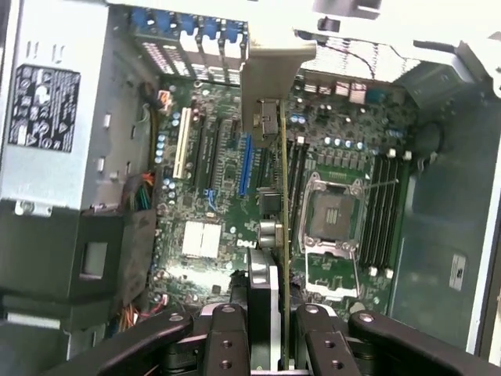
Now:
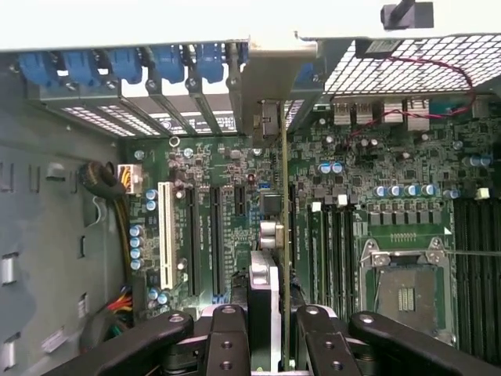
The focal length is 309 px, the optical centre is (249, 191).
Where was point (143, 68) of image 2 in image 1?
[195, 28]
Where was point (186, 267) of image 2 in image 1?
[191, 168]
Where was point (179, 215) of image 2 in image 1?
[192, 133]
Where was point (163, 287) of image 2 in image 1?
[174, 176]
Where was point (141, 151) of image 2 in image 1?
[174, 86]
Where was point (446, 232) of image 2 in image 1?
[366, 177]
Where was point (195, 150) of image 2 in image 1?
[210, 92]
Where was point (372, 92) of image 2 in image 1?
[330, 72]
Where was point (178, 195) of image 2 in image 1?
[195, 119]
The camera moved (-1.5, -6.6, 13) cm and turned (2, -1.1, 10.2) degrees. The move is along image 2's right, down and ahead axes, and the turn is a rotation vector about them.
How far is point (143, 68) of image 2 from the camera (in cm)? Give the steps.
In image 1: (195, 28)
Lens distortion: small
With the camera's turn undone = (195, 28) rotated by (-2, 1.1, -10.2) degrees = (175, 53)
Parallax in x = 175 - 143 = 32 px
Pixels from centre = 175 - 249 = -74 px
Depth = (focal length * move right - pixels from centre * move ahead) / parallax = (309 * (-1.5) - (-74) * 13) / 32 = (-463.5 - (-962)) / 32 = 498.5 / 32 = 15.6 cm
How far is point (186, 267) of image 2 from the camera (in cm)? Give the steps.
In image 1: (191, 168)
Lens distortion: small
With the camera's turn undone = (191, 168) rotated by (-2, 1.1, -10.2) degrees = (195, 189)
Parallax in y = 189 - 267 = -78 px
Pixels from centre = 189 - 191 = -2 px
Depth = (focal length * move down - pixels from centre * move ahead) / parallax = (309 * (-6.6) - (-2) * 13) / (-78) = (-2039.4 - (-26)) / (-78) = -2013.4 / (-78) = 25.8 cm
